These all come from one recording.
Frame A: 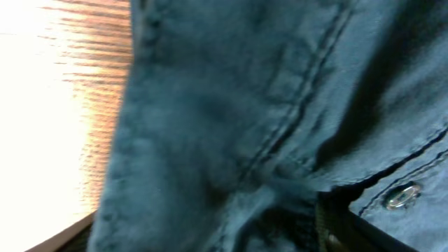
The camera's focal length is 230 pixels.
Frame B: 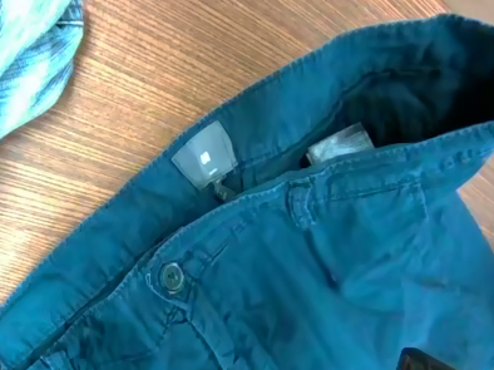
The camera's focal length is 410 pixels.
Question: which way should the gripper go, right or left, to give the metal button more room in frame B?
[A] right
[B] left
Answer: [A] right

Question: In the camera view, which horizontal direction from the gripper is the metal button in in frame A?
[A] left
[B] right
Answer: [B] right

